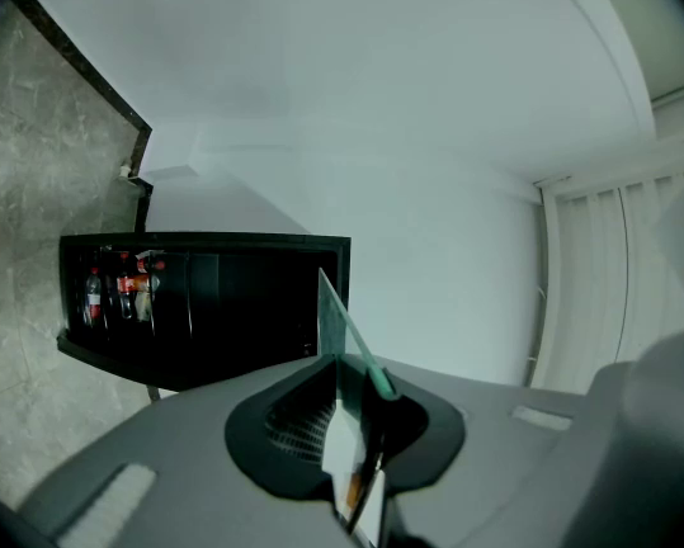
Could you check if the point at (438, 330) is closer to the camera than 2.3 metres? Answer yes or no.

yes

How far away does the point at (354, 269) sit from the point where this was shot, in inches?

33.0

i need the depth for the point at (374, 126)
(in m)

0.735

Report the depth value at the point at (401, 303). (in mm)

883

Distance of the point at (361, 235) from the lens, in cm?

83.4

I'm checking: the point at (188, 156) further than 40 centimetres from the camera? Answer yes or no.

yes

